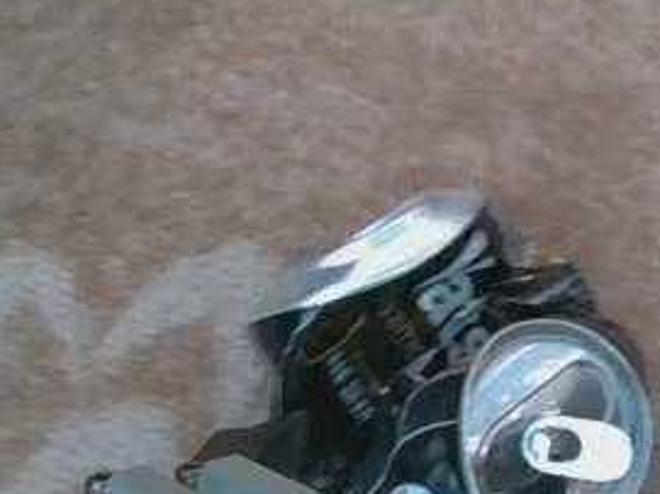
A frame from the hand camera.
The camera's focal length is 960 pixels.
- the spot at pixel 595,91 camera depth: 12.5 in
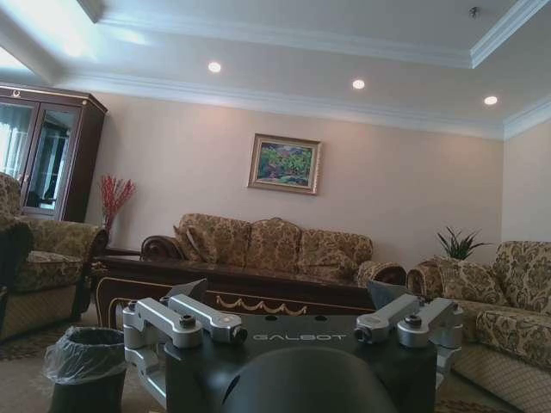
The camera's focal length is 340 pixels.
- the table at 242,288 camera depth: 66.8 in
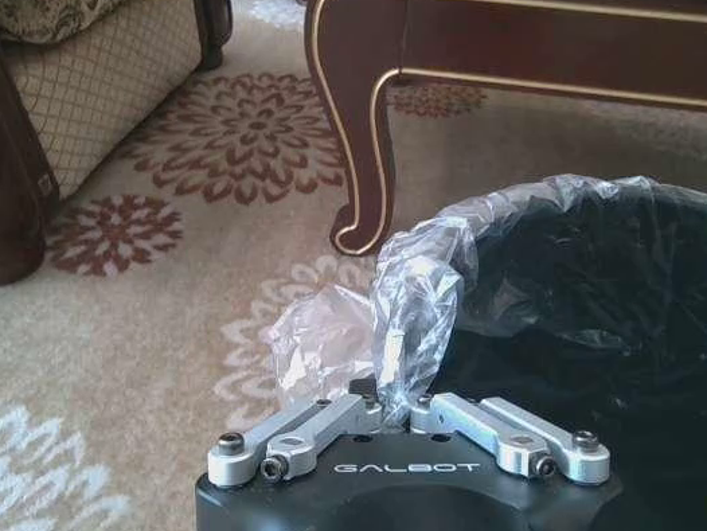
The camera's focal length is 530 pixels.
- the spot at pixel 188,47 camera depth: 49.1 in
